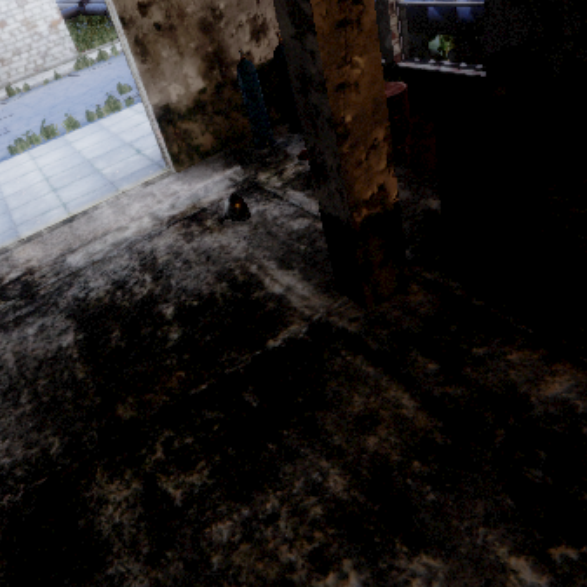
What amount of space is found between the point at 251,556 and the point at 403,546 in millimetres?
1039

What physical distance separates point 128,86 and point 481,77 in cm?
1219

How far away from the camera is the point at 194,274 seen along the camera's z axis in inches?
279

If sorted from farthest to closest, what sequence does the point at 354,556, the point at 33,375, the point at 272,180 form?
the point at 272,180 → the point at 33,375 → the point at 354,556

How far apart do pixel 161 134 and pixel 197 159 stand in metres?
0.83

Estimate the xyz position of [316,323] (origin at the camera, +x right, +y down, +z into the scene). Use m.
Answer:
(0.20, 0.31, 5.80)

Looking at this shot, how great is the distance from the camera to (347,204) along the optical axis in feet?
16.6

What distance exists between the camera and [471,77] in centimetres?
761

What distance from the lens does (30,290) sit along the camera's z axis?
776 centimetres

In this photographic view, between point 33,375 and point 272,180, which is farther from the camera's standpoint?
point 272,180

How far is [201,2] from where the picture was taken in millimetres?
9064

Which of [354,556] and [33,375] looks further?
[33,375]

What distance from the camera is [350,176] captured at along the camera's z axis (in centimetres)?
493

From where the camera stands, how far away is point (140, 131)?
13.0 m

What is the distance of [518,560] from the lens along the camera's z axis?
360 cm

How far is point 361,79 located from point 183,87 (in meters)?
5.79

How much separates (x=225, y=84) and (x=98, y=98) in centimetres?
901

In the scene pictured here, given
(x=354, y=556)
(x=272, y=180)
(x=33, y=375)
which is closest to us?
(x=354, y=556)

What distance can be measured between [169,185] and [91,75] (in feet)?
44.4

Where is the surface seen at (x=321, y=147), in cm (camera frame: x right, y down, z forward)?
(22, -128, 495)

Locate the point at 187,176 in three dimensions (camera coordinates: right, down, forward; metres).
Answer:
(-1.94, -2.08, 9.80)

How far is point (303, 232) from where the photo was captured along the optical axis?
7.32 meters
